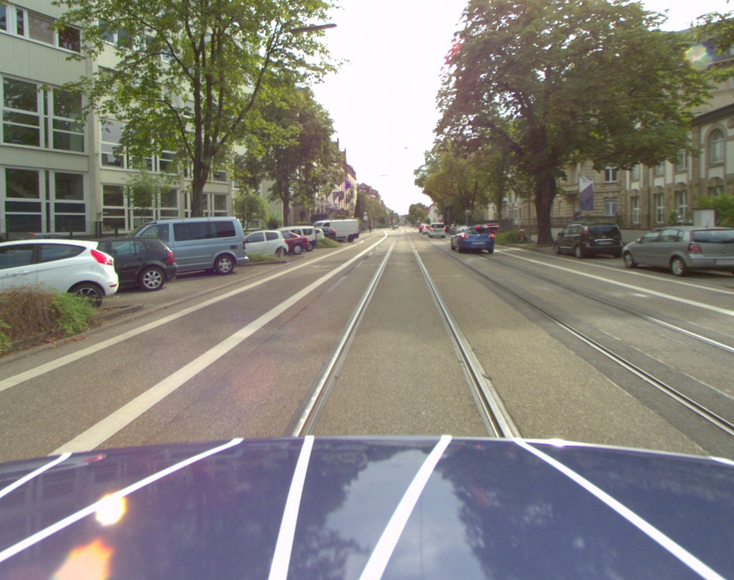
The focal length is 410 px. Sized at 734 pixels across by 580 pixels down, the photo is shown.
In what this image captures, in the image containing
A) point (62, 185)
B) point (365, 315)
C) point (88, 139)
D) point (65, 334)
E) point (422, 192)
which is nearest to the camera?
point (65, 334)

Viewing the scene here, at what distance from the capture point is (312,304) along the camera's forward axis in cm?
869

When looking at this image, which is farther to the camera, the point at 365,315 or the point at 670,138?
the point at 670,138

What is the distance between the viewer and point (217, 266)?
12.9 meters

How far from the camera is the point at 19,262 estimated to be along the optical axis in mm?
6386

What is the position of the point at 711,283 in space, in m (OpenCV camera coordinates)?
(9.17, -0.31, 12.55)

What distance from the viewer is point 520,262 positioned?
1792 cm

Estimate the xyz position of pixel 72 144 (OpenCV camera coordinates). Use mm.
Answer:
(-13421, -6512, 16038)

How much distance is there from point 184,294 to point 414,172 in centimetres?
6692

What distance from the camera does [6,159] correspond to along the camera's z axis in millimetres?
13840

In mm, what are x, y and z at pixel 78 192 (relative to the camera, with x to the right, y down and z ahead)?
(-13901, -4554, 17281)

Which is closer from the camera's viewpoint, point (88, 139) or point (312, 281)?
point (312, 281)

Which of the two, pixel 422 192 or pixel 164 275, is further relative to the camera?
pixel 422 192

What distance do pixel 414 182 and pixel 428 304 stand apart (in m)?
67.0

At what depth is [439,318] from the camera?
24.5 feet

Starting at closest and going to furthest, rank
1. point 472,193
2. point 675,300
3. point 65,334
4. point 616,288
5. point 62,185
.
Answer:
point 65,334 < point 675,300 < point 616,288 < point 62,185 < point 472,193

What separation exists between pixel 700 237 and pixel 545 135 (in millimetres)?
15742

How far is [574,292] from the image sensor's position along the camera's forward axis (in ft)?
34.2

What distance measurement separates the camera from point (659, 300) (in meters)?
9.59

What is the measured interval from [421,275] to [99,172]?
1897cm

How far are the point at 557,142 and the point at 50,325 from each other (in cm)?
2467

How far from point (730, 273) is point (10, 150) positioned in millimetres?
24546

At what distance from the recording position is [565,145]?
72.1ft
